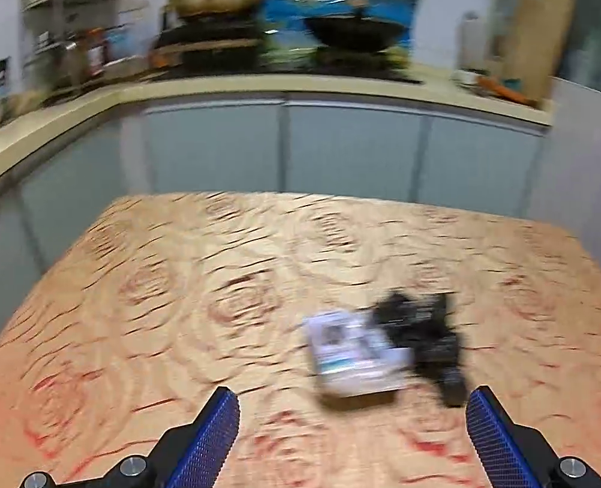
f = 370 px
Operator: Give me the range from the camera to the spot at pixel 120,351. (in metres) Answer in a sentence.
Robot: The distance between the lens and the spot at pixel 120,351 is 0.25 m.
Operator: Tell me the distance from the viewpoint to the spot at pixel 39,328. (in metres) Answer in a sentence.
Robot: The spot at pixel 39,328 has a depth from the camera of 0.26 m.
Operator: Estimate depth: the spot at pixel 159,470. (in metres) Answer in a sentence.
Robot: Measured from the camera, the spot at pixel 159,470 is 0.07 m away.
Operator: Between the spot at pixel 353,133 and the spot at pixel 327,333, which is nearer the lens? Answer in a sentence.
Robot: Of the spot at pixel 327,333 and the spot at pixel 353,133, the camera is closer to the spot at pixel 327,333.
